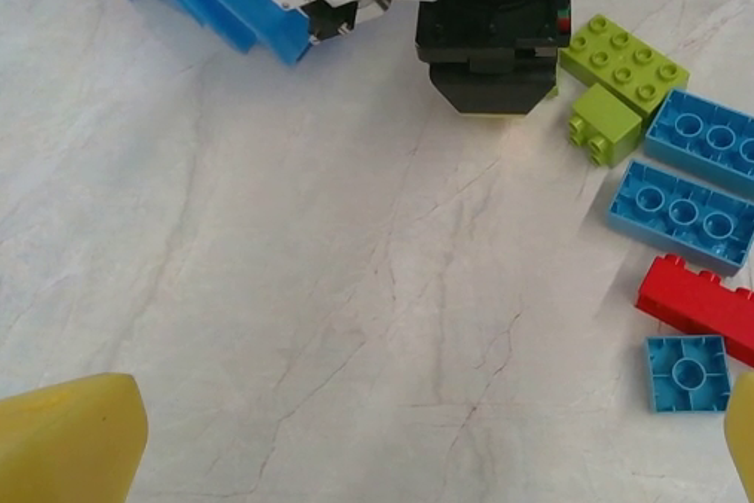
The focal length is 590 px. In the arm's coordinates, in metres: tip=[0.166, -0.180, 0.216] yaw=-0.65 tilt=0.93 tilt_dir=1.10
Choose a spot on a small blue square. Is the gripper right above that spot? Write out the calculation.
Small blue square: pixel (687, 371)
Spot straight below the gripper: (539, 445)
Gap right in the image ≈ 0.068 m
Gap up in the image ≈ 0.026 m
Image right, in the arm's axes = (cos(yaw), sin(yaw)) = (cos(-0.65), sin(-0.65)) = (0.796, -0.605)
Image up, in the arm's axes = (-sin(yaw), cos(yaw)) = (0.605, 0.796)
Move = gap right * image right + gap up * image up = 0.068 * (0.796, -0.605) + 0.026 * (0.605, 0.796) = (0.070, -0.020) m
New position = tip + move = (0.166, -0.180) + (0.070, -0.020) = (0.236, -0.200) m
Distance to move = sqrt(0.070^2 + (-0.020)^2) = 0.073 m
Lined up (within 0.02 m)? 0.073 >= 0.02, so no
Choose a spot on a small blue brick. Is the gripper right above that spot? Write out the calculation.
Small blue brick: pixel (733, 151)
Spot straight below the gripper: (539, 445)
Gap right in the image ≈ 0.108 m
Gap up in the image ≈ 0.129 m
Image right, in the arm's axes = (cos(yaw), sin(yaw)) = (cos(-0.65), sin(-0.65)) = (0.796, -0.605)
Image up, in the arm's axes = (-sin(yaw), cos(yaw)) = (0.605, 0.796)
Move = gap right * image right + gap up * image up = 0.108 * (0.796, -0.605) + 0.129 * (0.605, 0.796) = (0.164, 0.037) m
New position = tip + move = (0.166, -0.180) + (0.164, 0.037) = (0.330, -0.143) m
Distance to move = sqrt(0.164^2 + 0.037^2) = 0.168 m
Lined up (within 0.02 m)? 0.168 >= 0.02, so no
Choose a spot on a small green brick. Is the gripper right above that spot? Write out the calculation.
Small green brick: pixel (606, 125)
Spot straight below the gripper: (539, 445)
Gap right in the image ≈ 0.049 m
Gap up in the image ≈ 0.143 m
Image right, in the arm's axes = (cos(yaw), sin(yaw)) = (cos(-0.65), sin(-0.65)) = (0.796, -0.605)
Image up, in the arm's axes = (-sin(yaw), cos(yaw)) = (0.605, 0.796)
Move = gap right * image right + gap up * image up = 0.049 * (0.796, -0.605) + 0.143 * (0.605, 0.796) = (0.126, 0.084) m
New position = tip + move = (0.166, -0.180) + (0.126, 0.084) = (0.292, -0.096) m
Distance to move = sqrt(0.126^2 + 0.084^2) = 0.151 m
Lined up (within 0.02 m)? 0.151 >= 0.02, so no
